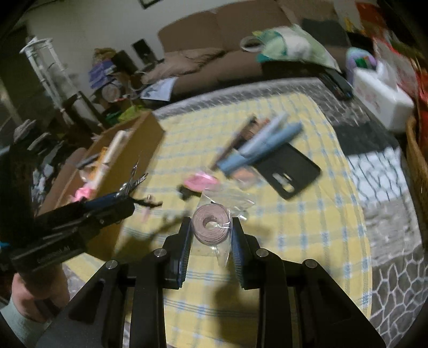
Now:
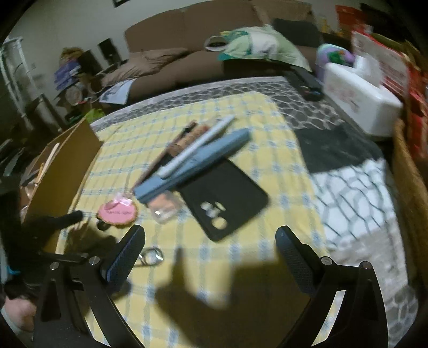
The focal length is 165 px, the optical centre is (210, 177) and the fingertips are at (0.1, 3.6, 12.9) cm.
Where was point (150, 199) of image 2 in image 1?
[234, 172]
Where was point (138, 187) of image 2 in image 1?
[222, 162]
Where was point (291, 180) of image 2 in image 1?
[334, 160]
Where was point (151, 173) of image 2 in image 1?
[225, 154]
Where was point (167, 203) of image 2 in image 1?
[249, 174]
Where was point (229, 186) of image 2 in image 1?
[292, 163]
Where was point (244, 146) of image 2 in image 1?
[298, 135]
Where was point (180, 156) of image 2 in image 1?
[255, 141]
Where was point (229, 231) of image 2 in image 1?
[295, 193]
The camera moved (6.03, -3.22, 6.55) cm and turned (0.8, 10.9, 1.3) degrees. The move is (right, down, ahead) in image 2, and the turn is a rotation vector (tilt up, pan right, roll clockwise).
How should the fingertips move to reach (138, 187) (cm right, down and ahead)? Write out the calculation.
Match in image 1: (222, 162)
Lens distortion: too large to triangulate
Depth by eye ≈ 19.6 cm
Right of the camera ≈ -9.1 cm
Down from the camera ≈ 1.2 cm
Offset = (right, down, depth) − fingertips = (-9.1, 1.2, 19.6) − (0.1, 3.6, 12.9) = (-9.2, -2.4, 6.7) cm
If I closed now, would that point be between the fingertips? no
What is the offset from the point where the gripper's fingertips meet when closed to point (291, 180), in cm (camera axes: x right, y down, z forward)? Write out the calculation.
Match in image 1: (334, 160)
Lens distortion: too large to triangulate
Depth by eye ≈ 17.7 cm
Right of the camera ≈ 9.6 cm
Down from the camera ≈ 0.4 cm
Offset = (right, down, depth) − fingertips = (9.6, 0.4, 17.7) − (0.1, 3.6, 12.9) = (9.5, -3.2, 4.8) cm
If I closed now, would that point be between the fingertips? no
